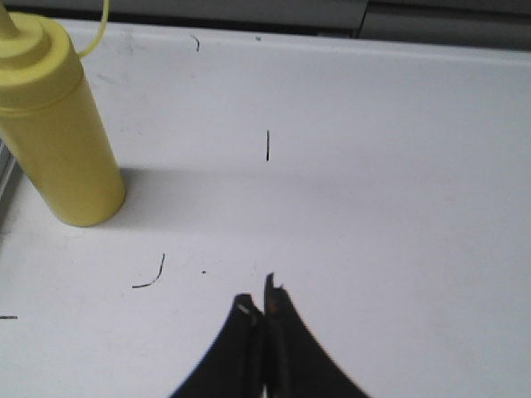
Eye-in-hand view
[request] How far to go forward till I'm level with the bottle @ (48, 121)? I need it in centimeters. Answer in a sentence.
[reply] Along the gripper's pointing direction, the bottle @ (48, 121) lies ahead of the fingertips by 16.5 centimeters.
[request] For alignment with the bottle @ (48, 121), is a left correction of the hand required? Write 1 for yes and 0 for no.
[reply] 1
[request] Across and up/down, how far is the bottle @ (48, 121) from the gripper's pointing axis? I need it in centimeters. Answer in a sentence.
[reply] Aligning the claw with the bottle @ (48, 121) in the tool frame takes 12.6 centimeters to the left and 2.5 centimeters up.
